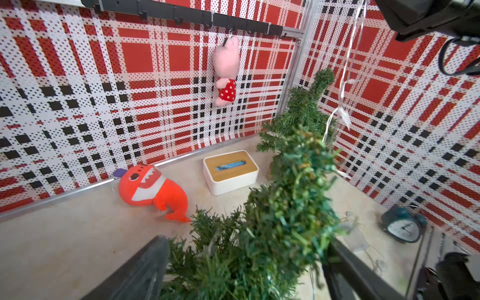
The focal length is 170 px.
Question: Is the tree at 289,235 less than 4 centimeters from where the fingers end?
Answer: yes

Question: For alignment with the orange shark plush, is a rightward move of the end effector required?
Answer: no

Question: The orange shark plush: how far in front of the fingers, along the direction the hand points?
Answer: 29.4 centimeters

